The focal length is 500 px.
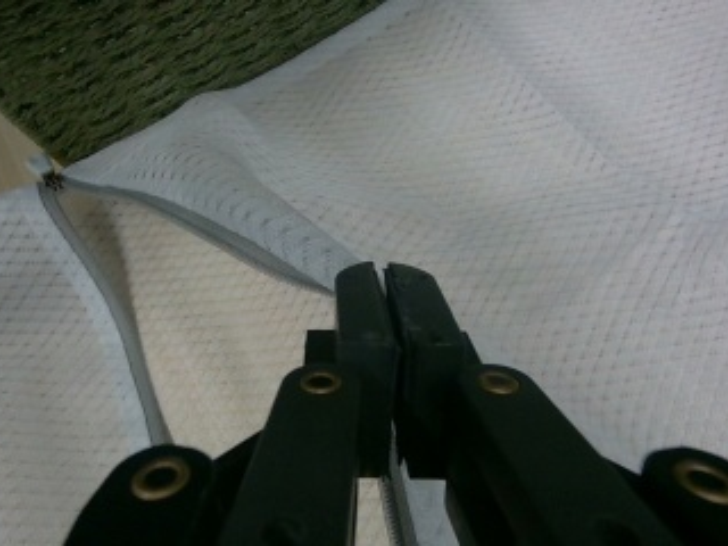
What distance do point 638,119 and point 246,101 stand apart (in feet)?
0.64

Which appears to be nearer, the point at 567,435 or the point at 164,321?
the point at 567,435

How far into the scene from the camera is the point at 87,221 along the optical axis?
237 millimetres

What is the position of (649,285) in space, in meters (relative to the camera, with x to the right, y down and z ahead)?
(0.119, 0.005, 0.213)

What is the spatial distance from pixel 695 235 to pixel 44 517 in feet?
0.97

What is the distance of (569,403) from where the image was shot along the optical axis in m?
0.20

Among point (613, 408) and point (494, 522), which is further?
point (613, 408)

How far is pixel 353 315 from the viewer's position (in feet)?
0.29

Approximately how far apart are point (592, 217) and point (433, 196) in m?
0.07

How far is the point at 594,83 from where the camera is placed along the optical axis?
0.25 meters

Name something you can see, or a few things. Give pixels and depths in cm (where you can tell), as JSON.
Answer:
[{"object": "basket", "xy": [119, 58], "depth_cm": 21.2}, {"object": "mesh", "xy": [585, 180]}, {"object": "grey zipper track", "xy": [121, 328], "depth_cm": 21.9}]

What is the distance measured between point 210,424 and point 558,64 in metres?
0.24

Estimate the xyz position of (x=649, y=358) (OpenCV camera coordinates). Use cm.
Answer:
(11.3, 3.4, 20.2)

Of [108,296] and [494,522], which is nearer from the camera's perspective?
[494,522]

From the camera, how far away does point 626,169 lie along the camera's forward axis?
0.23 m

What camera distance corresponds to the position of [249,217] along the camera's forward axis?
0.20 m

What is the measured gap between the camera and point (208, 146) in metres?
0.24

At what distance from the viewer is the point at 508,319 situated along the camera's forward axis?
0.21m
